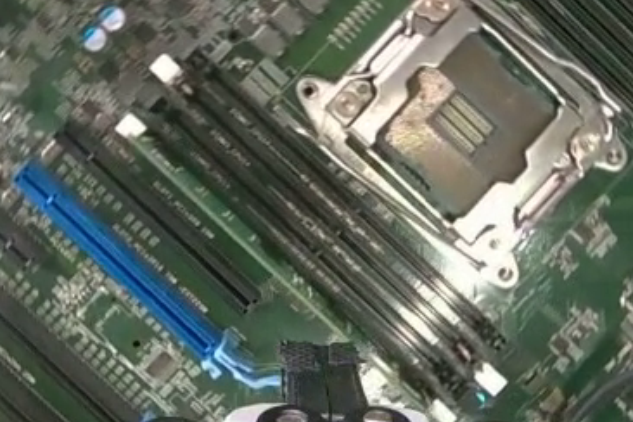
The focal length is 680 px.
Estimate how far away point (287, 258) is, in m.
0.239
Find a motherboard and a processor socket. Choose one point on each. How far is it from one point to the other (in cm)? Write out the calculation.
Motherboard: at (353, 80), depth ≈ 24.0 cm
Processor socket: at (457, 115), depth ≈ 24.1 cm
Difference across the image ≈ 3.9 cm
Depth difference = 24.1 - 24.0 = 0.1 cm
Straight-line distance = √(difference across the image² + depth difference²) = √(3.9² + 0.1²) = 3.9 cm
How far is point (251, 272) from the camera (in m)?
0.244
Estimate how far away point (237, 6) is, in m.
0.243
